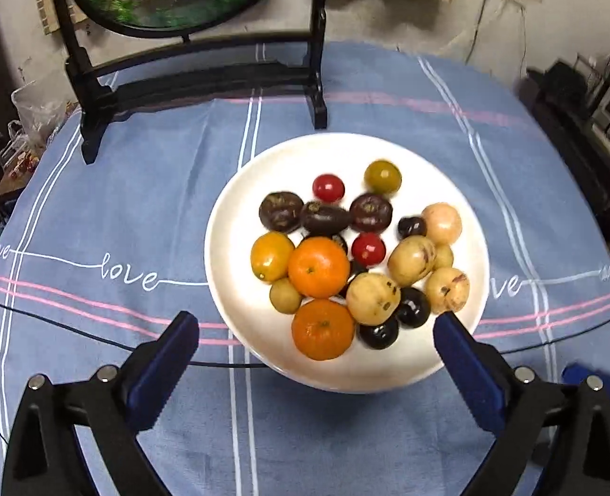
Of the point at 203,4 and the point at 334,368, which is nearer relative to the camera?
the point at 334,368

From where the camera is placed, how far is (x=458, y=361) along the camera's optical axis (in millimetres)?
85

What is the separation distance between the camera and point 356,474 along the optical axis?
0.179 m

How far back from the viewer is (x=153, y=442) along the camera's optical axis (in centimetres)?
17.5

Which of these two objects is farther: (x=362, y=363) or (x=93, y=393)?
(x=362, y=363)

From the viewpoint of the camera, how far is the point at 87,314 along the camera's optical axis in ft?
0.719

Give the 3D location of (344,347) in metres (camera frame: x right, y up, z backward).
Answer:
(0.028, -0.072, -0.198)

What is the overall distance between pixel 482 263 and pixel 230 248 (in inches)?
9.18

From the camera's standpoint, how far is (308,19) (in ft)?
2.510

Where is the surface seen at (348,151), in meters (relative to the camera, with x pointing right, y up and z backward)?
(0.048, 0.105, -0.302)

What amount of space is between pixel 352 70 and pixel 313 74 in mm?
124

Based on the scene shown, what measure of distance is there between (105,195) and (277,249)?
238mm

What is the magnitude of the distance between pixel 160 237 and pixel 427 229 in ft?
0.865

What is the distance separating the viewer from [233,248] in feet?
0.833

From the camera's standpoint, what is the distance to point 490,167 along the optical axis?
0.323 meters

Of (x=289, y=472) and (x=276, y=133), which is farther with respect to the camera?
(x=276, y=133)

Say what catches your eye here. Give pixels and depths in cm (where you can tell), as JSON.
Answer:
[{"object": "white plate", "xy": [239, 195], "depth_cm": 26.7}, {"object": "blue-clothed worktop", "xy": [126, 223], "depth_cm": 27.0}, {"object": "thin black cable", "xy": [79, 332]}]

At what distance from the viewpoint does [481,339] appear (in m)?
0.228
